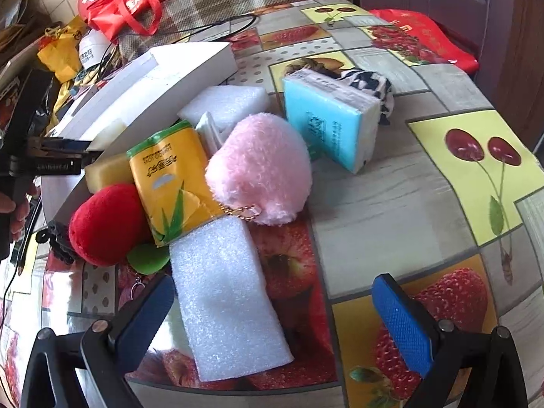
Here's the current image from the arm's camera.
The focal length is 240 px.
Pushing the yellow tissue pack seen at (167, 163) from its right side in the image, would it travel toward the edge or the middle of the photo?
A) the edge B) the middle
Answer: A)
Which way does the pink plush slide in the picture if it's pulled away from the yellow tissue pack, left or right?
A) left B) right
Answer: B)
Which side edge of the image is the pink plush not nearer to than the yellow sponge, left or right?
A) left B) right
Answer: A)
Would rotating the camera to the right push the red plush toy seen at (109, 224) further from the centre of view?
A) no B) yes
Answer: B)
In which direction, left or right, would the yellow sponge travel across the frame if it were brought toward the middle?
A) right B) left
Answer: A)
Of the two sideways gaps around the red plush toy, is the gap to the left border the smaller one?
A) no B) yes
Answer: B)
